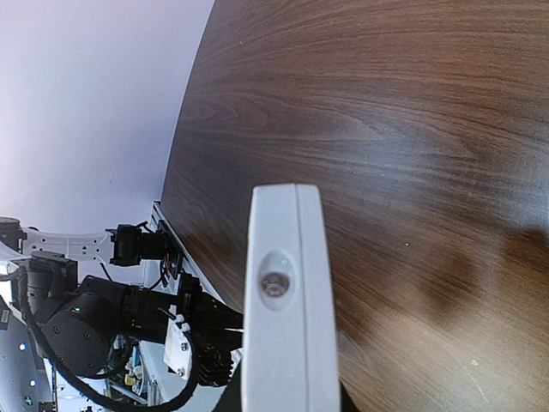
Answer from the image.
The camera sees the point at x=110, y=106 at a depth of 64.5 cm.
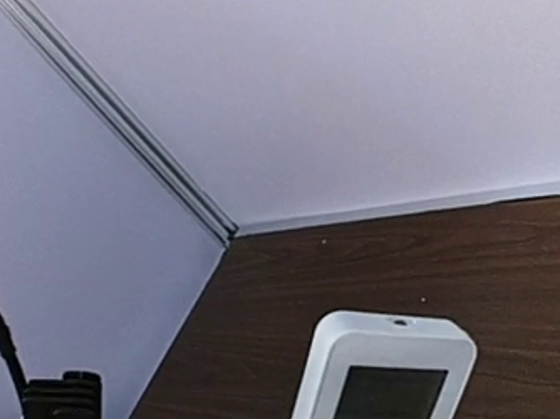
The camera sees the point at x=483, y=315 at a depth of 51.1 cm.
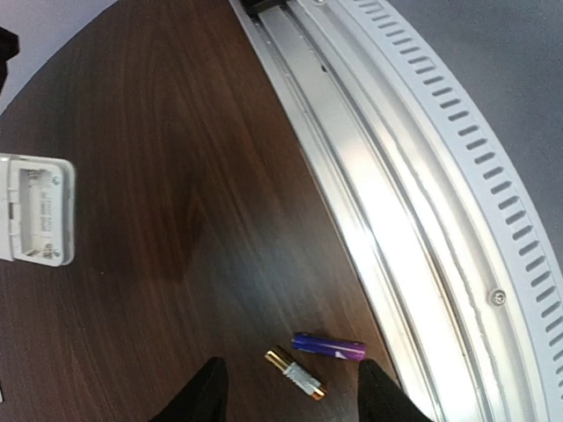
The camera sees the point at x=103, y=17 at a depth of 32.7 cm.
